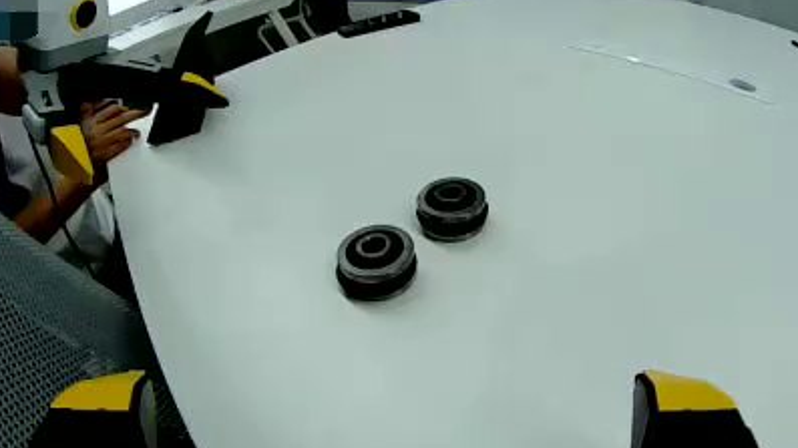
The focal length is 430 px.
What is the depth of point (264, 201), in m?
0.313
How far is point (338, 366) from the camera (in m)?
0.184
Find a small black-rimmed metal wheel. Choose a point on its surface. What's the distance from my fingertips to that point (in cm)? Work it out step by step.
Where the fingertips would meet: pixel (406, 374), depth: about 12.5 cm
Small black-rimmed metal wheel: pixel (374, 258), depth: about 21.5 cm
Ahead = object depth - fingertip depth = 21.5 - 12.5 = 9.0 cm
Right of the fingertips: about -1.4 cm
Down from the fingertips: about -2.2 cm
Distance = sqrt(ahead^2 + right^2 + down^2) = sqrt(9.0^2 + (-1.4)^2 + (-2.2)^2) = 9.4 cm
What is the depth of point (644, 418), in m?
0.077
